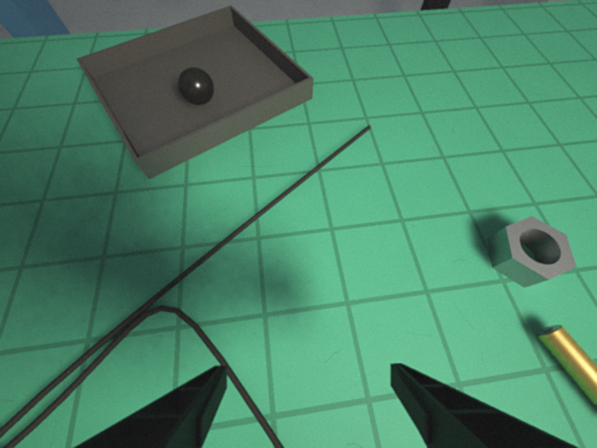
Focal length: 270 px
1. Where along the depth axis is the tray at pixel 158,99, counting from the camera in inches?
10.2
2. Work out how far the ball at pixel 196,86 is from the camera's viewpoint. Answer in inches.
9.1
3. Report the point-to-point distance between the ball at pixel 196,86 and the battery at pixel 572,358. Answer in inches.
12.5
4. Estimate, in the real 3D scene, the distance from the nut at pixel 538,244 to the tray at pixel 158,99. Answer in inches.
13.1
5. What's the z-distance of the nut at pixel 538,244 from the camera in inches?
7.4
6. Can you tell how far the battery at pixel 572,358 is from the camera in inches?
6.1
